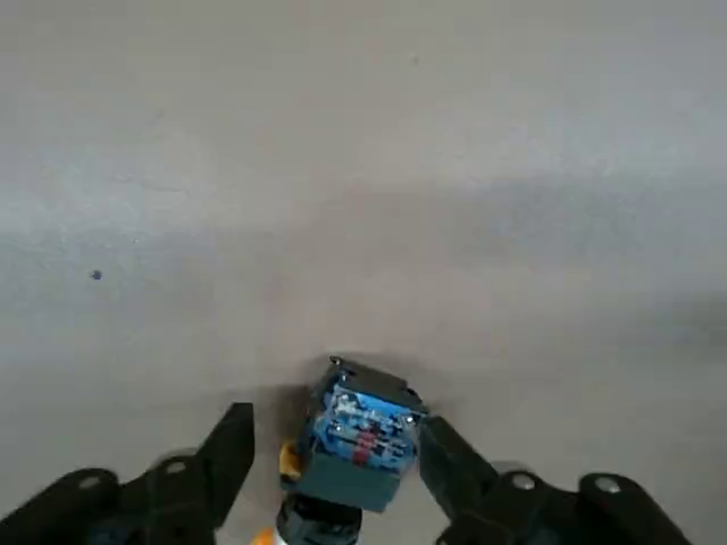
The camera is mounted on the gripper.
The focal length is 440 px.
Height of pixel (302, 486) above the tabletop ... 0.015 m
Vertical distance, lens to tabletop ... 0.154 m
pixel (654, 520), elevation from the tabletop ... 0.078 m
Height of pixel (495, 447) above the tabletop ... 0.000 m
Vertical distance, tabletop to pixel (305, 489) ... 0.015 m
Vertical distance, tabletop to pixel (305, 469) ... 0.015 m
